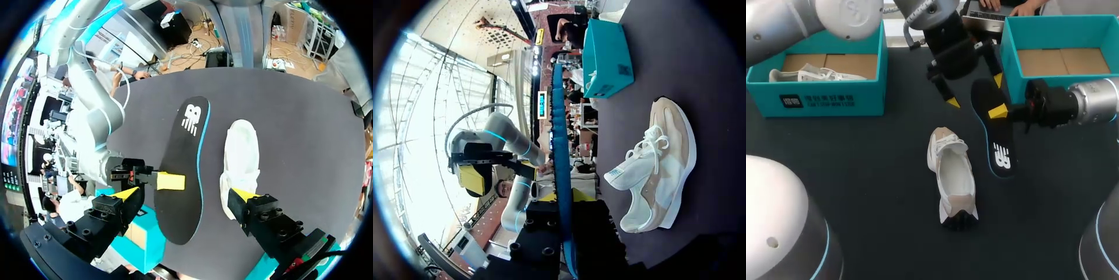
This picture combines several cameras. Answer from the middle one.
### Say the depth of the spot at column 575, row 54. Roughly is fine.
The estimated depth of the spot at column 575, row 54 from the camera is 4.2 m.

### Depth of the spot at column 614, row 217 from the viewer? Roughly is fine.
Relative to the camera, the spot at column 614, row 217 sits at a depth of 0.5 m.

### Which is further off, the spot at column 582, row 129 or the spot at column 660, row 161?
In terms of distance to the camera, between the spot at column 582, row 129 and the spot at column 660, row 161 the larger belongs to the spot at column 582, row 129.

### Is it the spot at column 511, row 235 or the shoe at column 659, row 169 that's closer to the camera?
From the camera's viewpoint, the closer of the spot at column 511, row 235 and the shoe at column 659, row 169 is the shoe at column 659, row 169.

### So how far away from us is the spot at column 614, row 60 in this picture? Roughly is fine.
From the lens, the spot at column 614, row 60 is about 0.3 m away.

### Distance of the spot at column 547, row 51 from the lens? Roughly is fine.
Measured from the camera, the spot at column 547, row 51 is 5.2 m away.

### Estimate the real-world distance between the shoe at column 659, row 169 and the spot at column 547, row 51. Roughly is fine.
The shoe at column 659, row 169 and the spot at column 547, row 51 sit about 7.3 m from each other.

